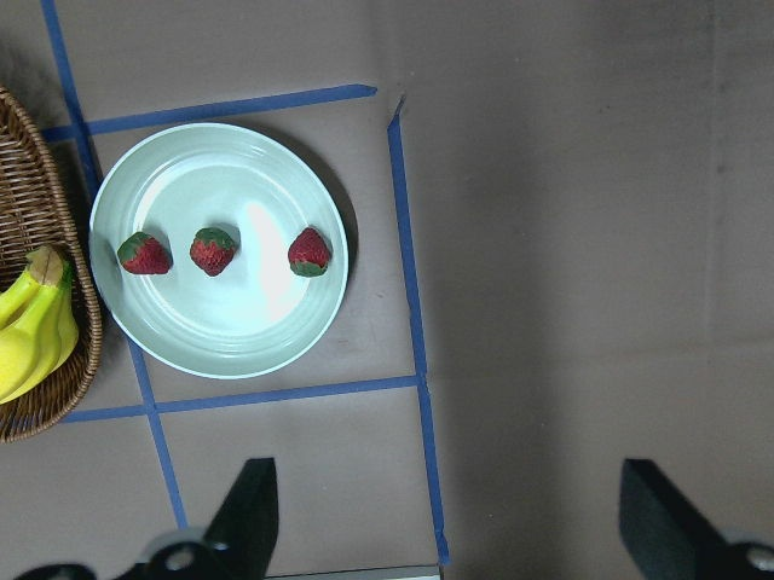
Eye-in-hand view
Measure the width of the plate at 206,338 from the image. 19.6 centimetres
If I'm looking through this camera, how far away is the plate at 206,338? 45.8 centimetres
